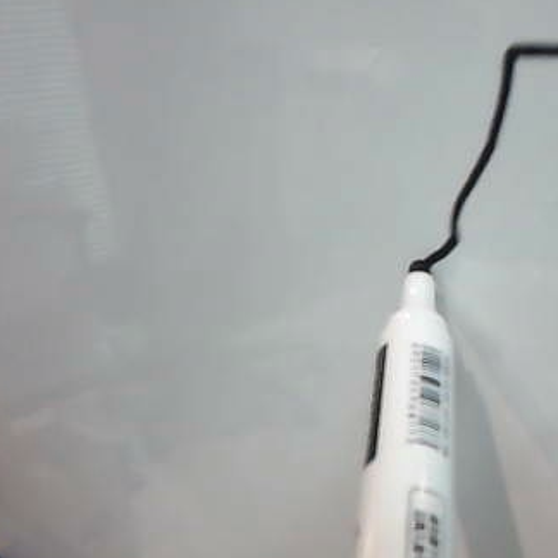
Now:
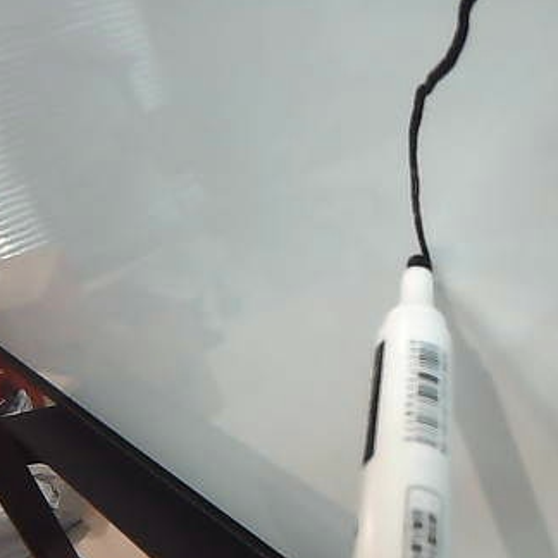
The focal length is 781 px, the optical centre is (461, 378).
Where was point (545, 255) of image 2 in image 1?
hidden
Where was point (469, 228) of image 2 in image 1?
[334, 471]
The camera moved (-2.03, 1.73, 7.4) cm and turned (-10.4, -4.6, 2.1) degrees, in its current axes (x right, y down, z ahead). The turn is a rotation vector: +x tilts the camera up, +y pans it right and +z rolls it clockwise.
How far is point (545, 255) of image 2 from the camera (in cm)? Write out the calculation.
Same point in image 1: hidden, so can't triangulate
Estimated depth ≈ 15.1 cm
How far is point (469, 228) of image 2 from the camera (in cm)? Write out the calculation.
Same point in image 1: (334, 471)
Lens distortion: small
Corrected for the turn = (334, 471) rotated by (10.4, 4.6, -2.1) degrees = (399, 332)
Disparity in y = 332 - 228 = 104 px
Pixels from centre = 332 - 378 = -46 px
Depth = (focal length * move down - pixels from centre * move ahead) / disparity = (781 * 1.73 - (-46) * 7.4) / 104 = (1351.13 - (-340.4)) / 104 = 1691.53 / 104 = 16.3 cm
